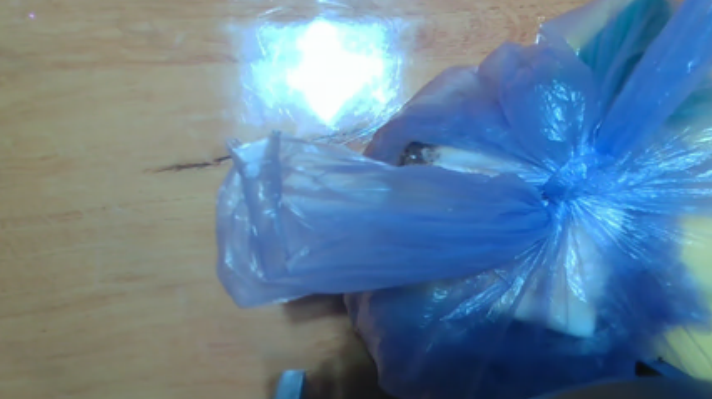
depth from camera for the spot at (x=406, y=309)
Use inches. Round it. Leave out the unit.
13
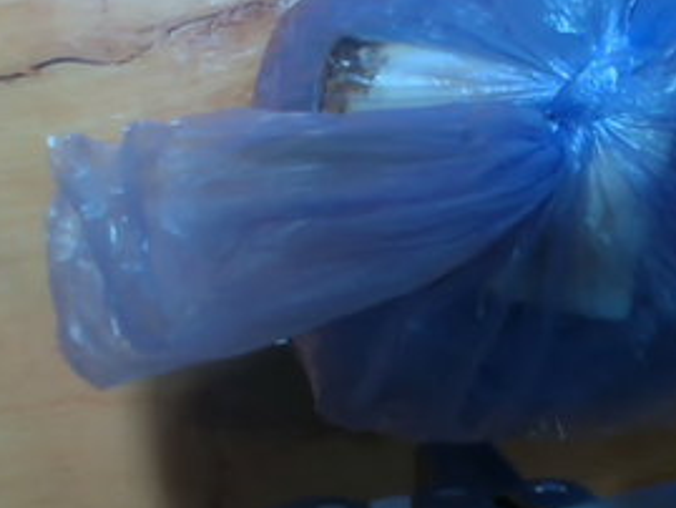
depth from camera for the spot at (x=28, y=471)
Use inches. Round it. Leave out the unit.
17
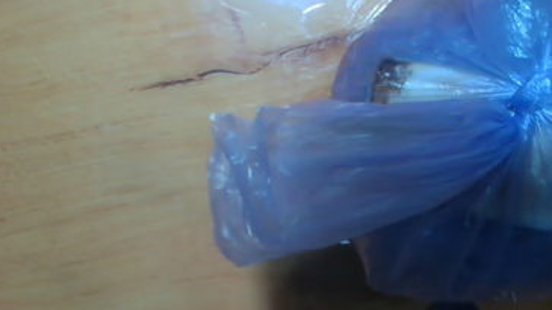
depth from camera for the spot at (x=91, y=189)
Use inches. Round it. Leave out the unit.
17
